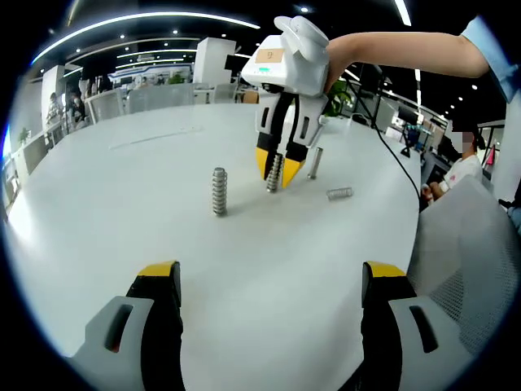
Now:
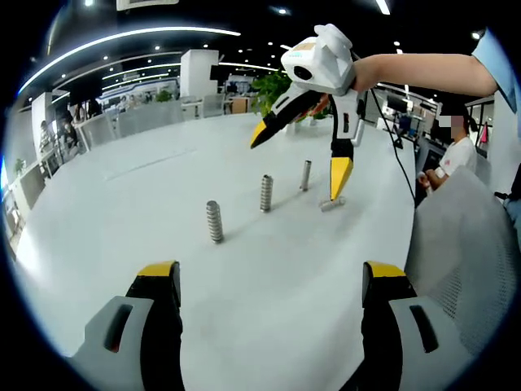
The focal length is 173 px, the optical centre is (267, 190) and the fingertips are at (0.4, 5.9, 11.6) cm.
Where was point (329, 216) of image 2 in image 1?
[335, 205]
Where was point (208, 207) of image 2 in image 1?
[215, 173]
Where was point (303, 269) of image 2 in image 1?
[307, 253]
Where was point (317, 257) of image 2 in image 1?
[322, 242]
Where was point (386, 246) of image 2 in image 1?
[391, 243]
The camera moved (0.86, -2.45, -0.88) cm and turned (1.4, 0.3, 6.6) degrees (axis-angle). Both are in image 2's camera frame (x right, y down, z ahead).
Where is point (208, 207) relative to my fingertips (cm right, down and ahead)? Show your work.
In image 1: (215, 173)
Lens distortion: small
Corrected for the turn = (215, 173) rotated by (-1.4, -0.3, -6.6) degrees = (213, 183)
Disparity in y = 183 - 207 = -24 px
Pixels from centre = 183 - 190 = -7 px
Depth = (focal length * move down - pixels from centre * move ahead) / disparity = (173 * (-2.45) - (-7) * (-0.88)) / (-24) = (-423.85 - 6.16) / (-24) = -430.01 / (-24) = 17.9 cm
Right of the camera ≈ -6.3 cm
Down from the camera ≈ 1.8 cm
Offset = (right, down, depth) - fingertips = (-6.3, 1.8, 17.9) - (0.4, 5.9, 11.6) = (-6.7, -4.1, 6.3) cm
Between the fingers? no
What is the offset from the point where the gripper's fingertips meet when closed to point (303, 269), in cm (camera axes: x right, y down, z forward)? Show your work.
In image 1: (307, 253)
Lens distortion: too large to triangulate
Depth by eye ≈ 18.0 cm
Right of the camera ≈ 4.1 cm
Down from the camera ≈ 9.0 cm
Offset = (right, down, depth) - fingertips = (4.1, 9.0, 18.0) - (0.4, 5.9, 11.6) = (3.7, 3.1, 6.4) cm
Between the fingers? no
